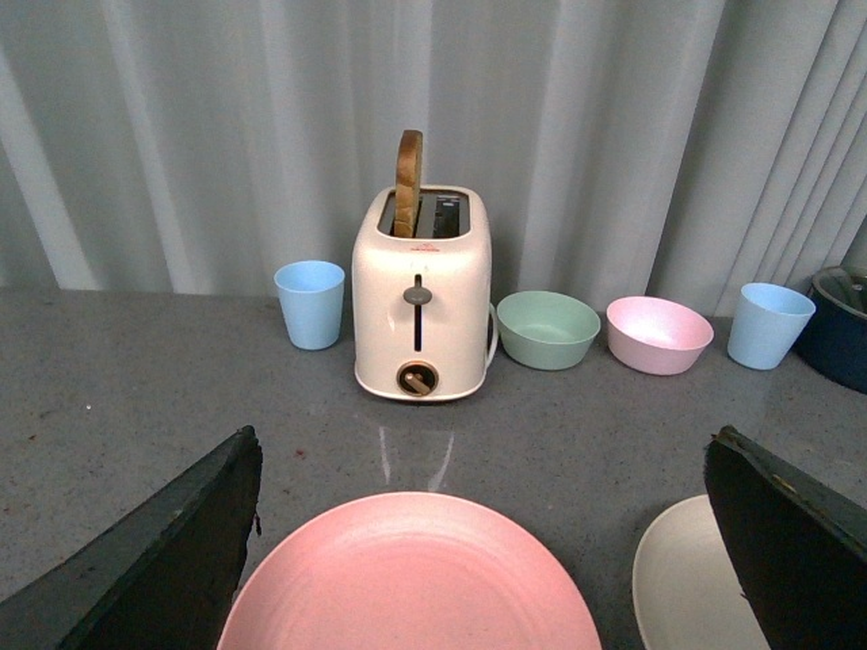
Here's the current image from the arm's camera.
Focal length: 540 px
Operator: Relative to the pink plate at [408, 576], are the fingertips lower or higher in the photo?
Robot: The fingertips are higher in the photo.
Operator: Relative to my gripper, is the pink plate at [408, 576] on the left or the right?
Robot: Should be left.
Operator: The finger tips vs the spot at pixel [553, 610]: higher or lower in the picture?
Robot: In the picture, the finger tips appear higher than the spot at pixel [553, 610].
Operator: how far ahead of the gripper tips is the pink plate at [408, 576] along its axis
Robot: Estimated 17 cm.
